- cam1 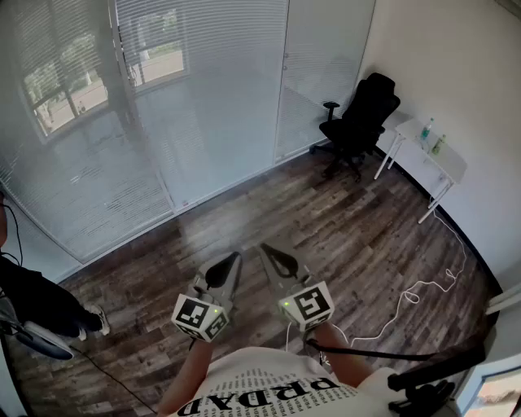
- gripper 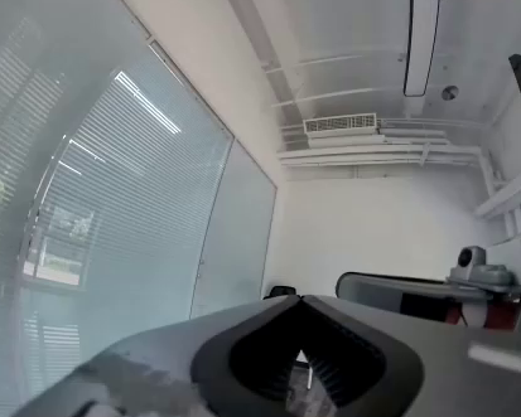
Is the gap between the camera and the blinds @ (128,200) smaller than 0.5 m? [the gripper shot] no
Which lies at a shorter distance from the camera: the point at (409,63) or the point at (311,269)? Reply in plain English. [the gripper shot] The closer one is the point at (409,63).
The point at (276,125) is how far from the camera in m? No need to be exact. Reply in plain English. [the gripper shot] Roughly 2.9 m from the viewpoint.
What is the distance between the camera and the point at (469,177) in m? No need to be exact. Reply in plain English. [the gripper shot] Close to 2.0 m.
